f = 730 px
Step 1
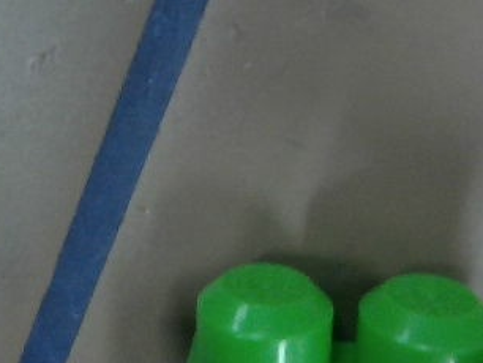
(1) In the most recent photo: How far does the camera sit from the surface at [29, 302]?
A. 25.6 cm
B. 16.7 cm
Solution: B
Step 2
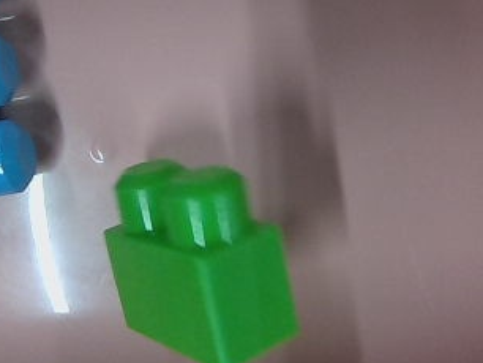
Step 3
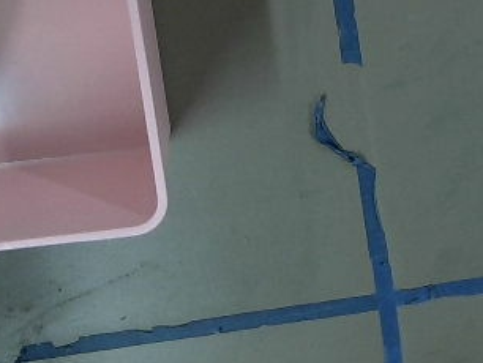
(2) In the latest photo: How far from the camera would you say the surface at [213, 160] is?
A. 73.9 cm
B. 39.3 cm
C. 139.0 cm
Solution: B
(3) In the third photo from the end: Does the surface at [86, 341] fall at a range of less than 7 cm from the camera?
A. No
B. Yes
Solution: A
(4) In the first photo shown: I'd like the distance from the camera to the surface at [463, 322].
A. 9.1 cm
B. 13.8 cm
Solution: B
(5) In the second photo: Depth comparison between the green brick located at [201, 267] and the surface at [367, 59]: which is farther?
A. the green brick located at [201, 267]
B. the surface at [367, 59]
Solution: B
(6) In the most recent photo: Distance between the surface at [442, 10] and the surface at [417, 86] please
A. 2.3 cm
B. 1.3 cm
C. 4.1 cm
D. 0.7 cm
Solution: C
